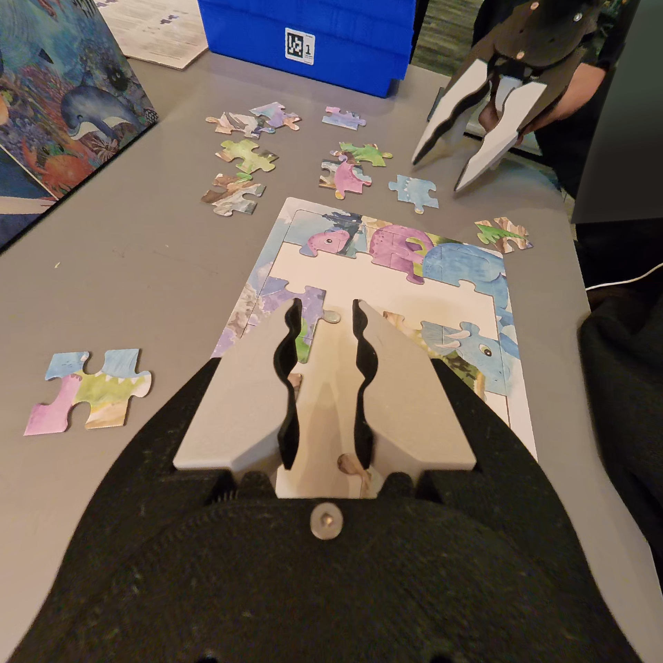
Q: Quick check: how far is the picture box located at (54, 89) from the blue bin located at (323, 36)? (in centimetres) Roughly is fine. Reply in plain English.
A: My estimate is 32 centimetres.
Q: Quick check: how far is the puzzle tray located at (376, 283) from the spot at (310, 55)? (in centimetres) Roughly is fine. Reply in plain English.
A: My estimate is 38 centimetres.
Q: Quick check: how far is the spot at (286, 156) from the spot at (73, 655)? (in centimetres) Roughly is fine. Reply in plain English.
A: My estimate is 35 centimetres.
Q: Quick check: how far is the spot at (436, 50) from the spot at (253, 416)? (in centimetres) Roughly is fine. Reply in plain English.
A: My estimate is 389 centimetres.
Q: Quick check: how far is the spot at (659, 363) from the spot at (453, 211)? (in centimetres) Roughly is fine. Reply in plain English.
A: My estimate is 21 centimetres.
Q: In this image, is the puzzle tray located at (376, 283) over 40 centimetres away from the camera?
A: No
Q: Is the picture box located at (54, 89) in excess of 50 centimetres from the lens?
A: No
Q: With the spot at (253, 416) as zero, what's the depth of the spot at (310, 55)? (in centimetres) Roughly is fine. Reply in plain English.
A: Just about 31 centimetres.
